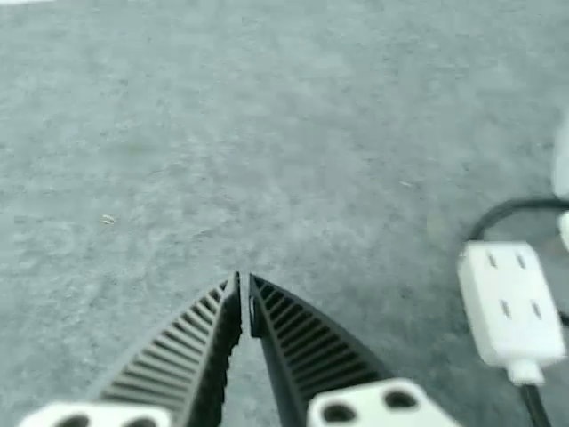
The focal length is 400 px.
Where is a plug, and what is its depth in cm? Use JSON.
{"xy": [512, 316], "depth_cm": 16.5}
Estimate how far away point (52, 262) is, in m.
0.234
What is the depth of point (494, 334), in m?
0.163
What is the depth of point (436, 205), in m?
0.224
